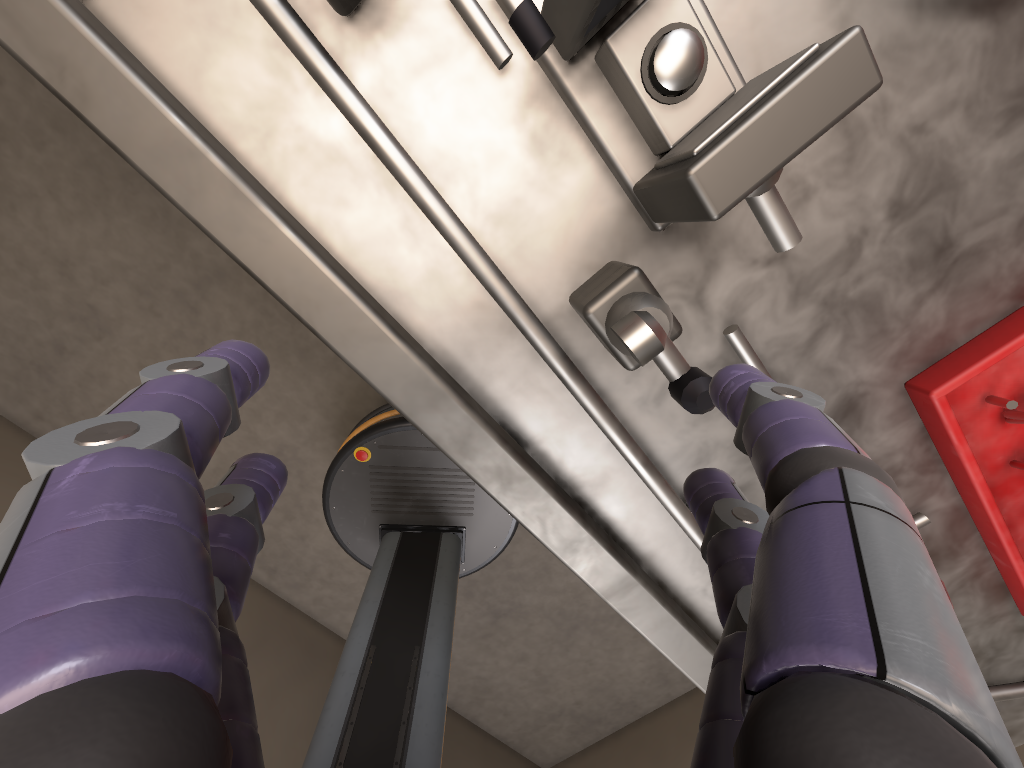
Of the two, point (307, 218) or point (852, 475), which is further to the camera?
point (307, 218)

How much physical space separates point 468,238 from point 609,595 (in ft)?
1.482

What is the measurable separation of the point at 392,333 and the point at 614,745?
2.555 metres

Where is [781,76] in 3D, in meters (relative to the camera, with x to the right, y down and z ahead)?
(0.164, -0.187, 0.245)

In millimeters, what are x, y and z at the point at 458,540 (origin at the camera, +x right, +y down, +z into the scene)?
(-160, 468, 1204)

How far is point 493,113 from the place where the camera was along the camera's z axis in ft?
1.132

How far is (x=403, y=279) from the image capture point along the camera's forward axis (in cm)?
39.1

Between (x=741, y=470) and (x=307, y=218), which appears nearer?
(x=307, y=218)

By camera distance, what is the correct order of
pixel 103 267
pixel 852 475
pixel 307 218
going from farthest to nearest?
1. pixel 103 267
2. pixel 307 218
3. pixel 852 475

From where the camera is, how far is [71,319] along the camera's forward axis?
1207mm

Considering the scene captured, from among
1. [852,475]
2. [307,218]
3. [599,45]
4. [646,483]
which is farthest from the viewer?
[646,483]

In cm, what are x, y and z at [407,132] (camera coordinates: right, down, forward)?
(-9.0, -21.7, 34.7)

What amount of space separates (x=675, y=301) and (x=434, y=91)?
29.1 cm

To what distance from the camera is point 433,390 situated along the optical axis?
15.61 inches

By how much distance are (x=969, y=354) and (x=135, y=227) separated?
68.38 inches

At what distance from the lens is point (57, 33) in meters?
0.286

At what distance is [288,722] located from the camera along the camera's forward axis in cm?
138.1

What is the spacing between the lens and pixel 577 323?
0.415m

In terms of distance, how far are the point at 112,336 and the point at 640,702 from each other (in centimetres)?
263.3

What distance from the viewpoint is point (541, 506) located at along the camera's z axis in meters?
0.452

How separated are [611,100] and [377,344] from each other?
28.7 cm

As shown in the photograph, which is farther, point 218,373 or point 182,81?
point 182,81

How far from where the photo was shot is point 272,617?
156.0 centimetres
